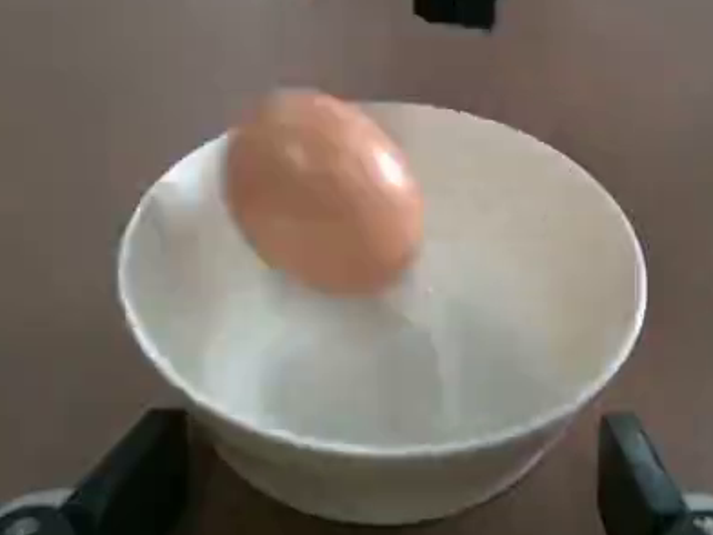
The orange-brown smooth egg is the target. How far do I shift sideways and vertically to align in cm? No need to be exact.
left: 2; up: 5
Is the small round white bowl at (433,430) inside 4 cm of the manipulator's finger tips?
yes
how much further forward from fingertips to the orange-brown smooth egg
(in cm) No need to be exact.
2
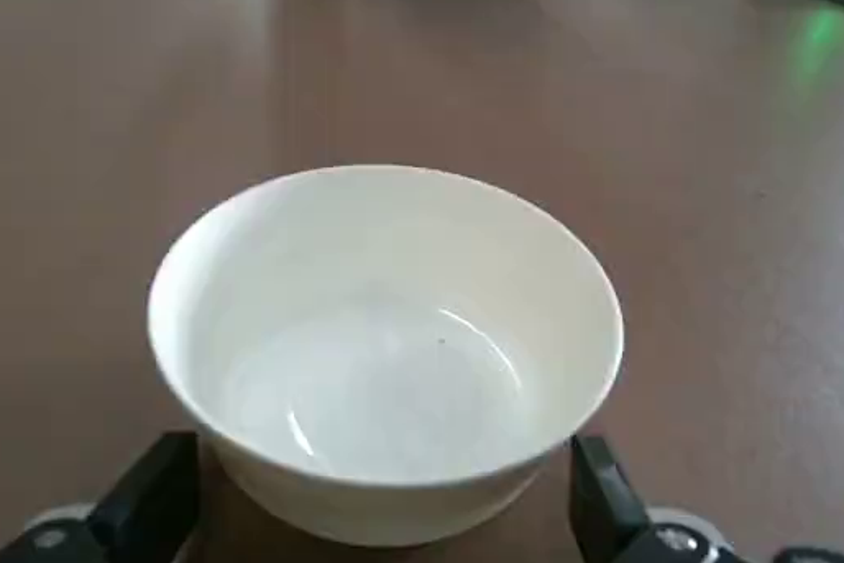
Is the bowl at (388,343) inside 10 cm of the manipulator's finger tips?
yes
